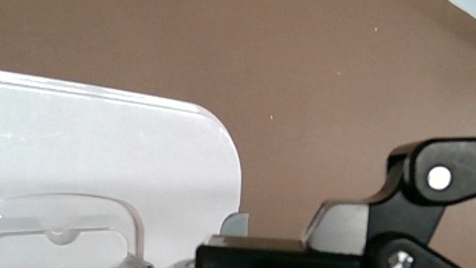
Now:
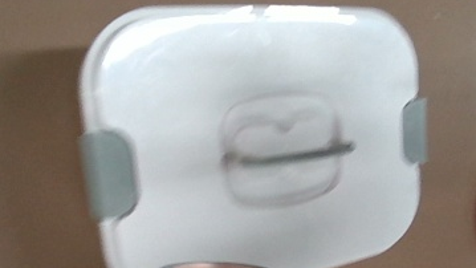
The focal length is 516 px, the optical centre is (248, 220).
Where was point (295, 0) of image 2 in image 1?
[113, 75]
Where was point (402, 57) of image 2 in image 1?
[227, 163]
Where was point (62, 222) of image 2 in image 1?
out of view
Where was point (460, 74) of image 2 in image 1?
[291, 179]
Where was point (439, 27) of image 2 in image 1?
[273, 128]
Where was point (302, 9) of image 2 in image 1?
[104, 91]
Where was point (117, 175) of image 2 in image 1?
out of view
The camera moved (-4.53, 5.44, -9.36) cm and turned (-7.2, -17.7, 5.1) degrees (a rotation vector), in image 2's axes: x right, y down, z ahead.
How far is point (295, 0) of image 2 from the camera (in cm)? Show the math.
In image 1: (113, 75)
Lens distortion: small
With the camera's turn undone = (113, 75) rotated by (7.2, 17.7, -5.1) degrees = (258, 14)
Disparity in x = 258 - 295 = -37 px
Pixels from centre = 258 - 248 = 10 px
Depth = (focal length * move right - pixels from centre * move ahead) / disparity = (516 * (-4.53) - 10 * (-9.36)) / (-37) = (-2337.48 - (-93.6)) / (-37) = -2243.88 / (-37) = 60.6 cm
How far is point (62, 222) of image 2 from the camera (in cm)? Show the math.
In image 1: out of view, so can't triangulate
Depth: about 51.8 cm
